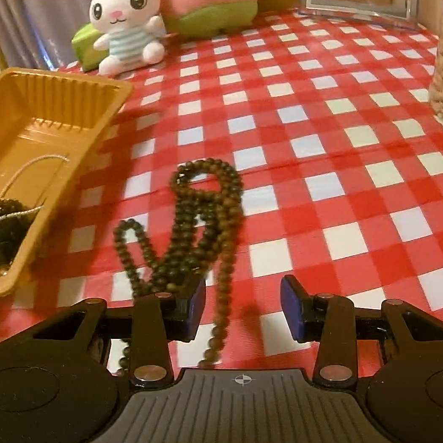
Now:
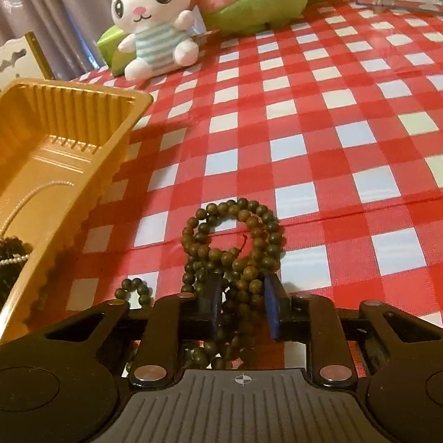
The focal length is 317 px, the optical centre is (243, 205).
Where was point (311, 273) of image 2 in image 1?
[263, 202]
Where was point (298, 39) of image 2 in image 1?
[248, 43]
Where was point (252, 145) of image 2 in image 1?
[214, 123]
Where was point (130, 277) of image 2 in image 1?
[124, 219]
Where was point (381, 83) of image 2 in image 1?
[314, 78]
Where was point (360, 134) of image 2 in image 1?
[296, 114]
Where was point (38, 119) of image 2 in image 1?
[27, 104]
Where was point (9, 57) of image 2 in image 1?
out of view
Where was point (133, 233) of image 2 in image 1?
[123, 189]
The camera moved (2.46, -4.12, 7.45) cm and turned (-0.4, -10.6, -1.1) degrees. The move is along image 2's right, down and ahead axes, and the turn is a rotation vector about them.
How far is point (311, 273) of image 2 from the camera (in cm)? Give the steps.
Match in image 1: (263, 202)
Lens distortion: small
Corrected for the turn = (263, 202) rotated by (0.4, 10.6, 1.1) degrees = (323, 201)
Parallax in y = 201 - 273 = -72 px
Pixels from centre = 201 - 205 = -4 px
Depth = (focal length × move down - pixels from centre × move ahead) / parallax = (317 × (-4.12) - (-4) × 7.45) / (-72) = (-1306.04 - (-29.8)) / (-72) = -1276.24 / (-72) = 17.7 cm
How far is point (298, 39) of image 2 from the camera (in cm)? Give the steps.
Match in image 1: (248, 43)
Lens distortion: too large to triangulate
Depth ≈ 38.3 cm
